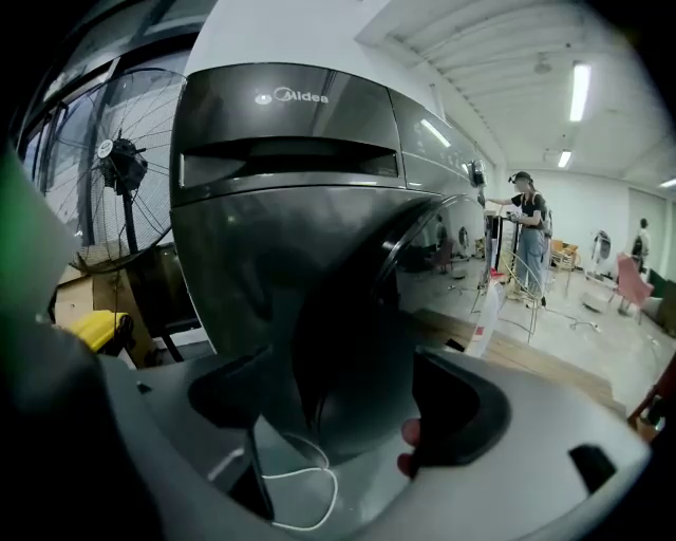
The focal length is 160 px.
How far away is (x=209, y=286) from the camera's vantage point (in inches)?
3.84

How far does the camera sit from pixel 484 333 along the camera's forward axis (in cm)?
65.9

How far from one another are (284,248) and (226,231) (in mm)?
44

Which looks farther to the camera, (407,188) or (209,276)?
(407,188)

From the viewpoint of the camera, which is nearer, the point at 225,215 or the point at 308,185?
the point at 225,215

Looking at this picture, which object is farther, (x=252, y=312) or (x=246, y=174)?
(x=252, y=312)

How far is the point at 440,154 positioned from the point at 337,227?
0.20 m

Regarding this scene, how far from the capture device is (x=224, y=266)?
3.94 inches

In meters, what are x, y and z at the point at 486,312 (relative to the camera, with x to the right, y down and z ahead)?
(0.758, 0.219, 0.646)

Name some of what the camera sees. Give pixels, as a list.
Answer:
- door [348, 308]

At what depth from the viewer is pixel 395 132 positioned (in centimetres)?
13.3

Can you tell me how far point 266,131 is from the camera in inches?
3.54

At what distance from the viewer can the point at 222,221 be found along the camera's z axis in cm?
9.4

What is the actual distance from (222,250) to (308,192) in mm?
77

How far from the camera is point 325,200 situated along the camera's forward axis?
0.12m

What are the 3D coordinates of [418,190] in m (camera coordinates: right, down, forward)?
(0.090, -0.092, 0.163)

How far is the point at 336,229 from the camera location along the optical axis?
5.20 inches
